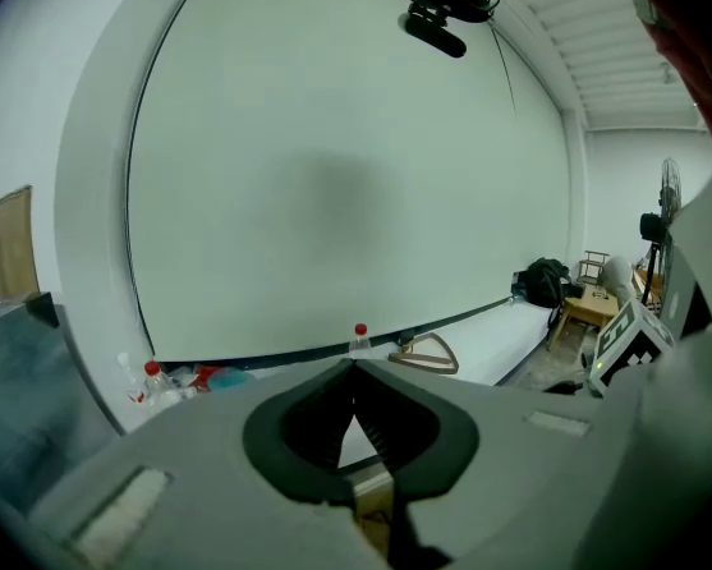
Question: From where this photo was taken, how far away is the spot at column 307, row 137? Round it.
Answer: about 41 cm

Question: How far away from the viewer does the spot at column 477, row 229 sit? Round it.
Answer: about 76 cm

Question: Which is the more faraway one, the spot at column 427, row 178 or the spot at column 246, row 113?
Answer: the spot at column 427, row 178

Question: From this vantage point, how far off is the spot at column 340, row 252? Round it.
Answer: about 54 cm

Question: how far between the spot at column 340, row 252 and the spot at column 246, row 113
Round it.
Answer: about 45 cm

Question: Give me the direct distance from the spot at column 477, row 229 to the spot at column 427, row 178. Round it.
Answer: about 36 cm

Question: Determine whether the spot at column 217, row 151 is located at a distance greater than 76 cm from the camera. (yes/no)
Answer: no

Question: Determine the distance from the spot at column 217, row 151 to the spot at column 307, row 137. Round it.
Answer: about 23 cm

